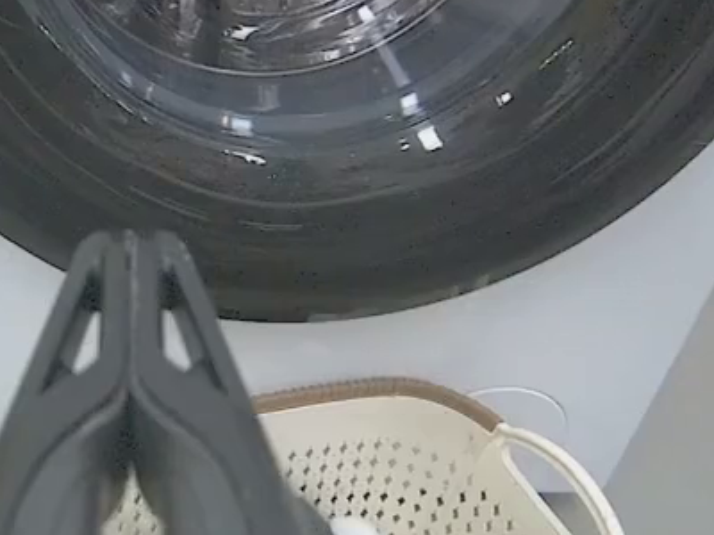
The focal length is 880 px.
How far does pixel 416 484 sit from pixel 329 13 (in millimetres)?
338

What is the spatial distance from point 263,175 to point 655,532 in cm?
48.0

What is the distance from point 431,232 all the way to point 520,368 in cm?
17.5

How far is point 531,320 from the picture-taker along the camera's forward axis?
2.072 feet

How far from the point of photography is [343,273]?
1.725 ft

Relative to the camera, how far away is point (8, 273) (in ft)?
1.723

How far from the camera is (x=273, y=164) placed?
512mm

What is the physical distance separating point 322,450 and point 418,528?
0.094 meters

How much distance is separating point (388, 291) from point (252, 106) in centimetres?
13.7

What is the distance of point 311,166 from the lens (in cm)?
51.6

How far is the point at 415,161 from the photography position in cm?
51.8

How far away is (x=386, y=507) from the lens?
2.173 ft

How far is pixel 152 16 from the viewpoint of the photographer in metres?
0.489

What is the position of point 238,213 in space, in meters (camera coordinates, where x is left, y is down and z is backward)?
(0.067, -0.031, -0.500)

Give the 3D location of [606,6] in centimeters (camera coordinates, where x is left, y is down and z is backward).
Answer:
(-12.6, -13.6, -48.2)

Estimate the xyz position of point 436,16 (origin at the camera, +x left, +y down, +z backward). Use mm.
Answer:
(-46, -148, -531)

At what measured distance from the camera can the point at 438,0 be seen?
1.726 ft

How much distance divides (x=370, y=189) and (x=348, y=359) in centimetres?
15.3
